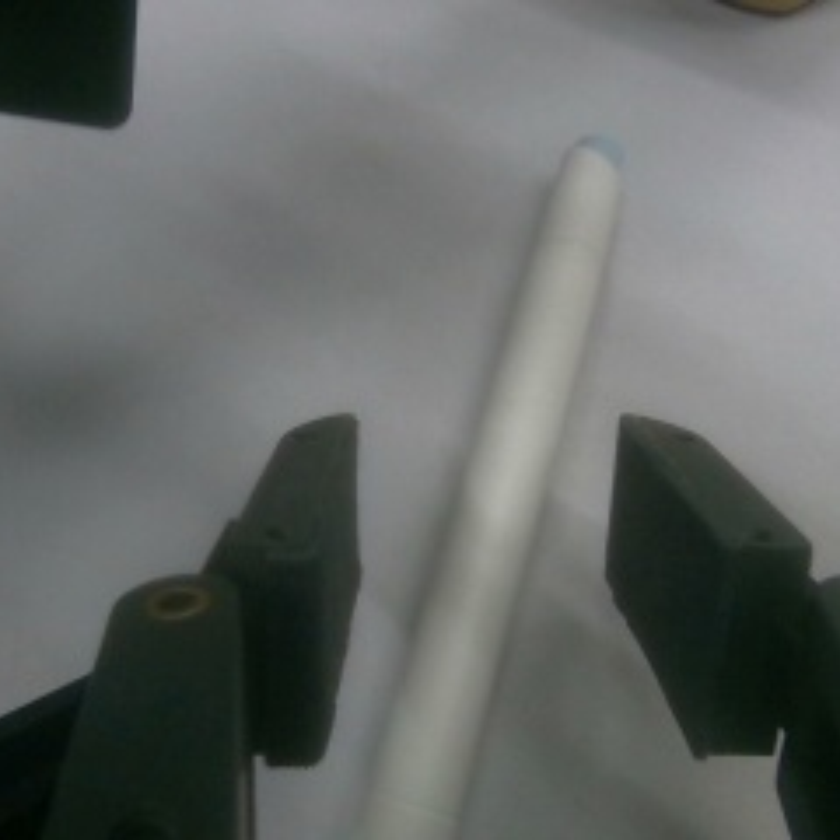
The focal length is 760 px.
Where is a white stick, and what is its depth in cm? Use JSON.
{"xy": [439, 715], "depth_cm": 10.0}
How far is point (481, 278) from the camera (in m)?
0.140
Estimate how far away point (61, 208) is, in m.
0.157
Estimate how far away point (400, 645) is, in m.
0.111
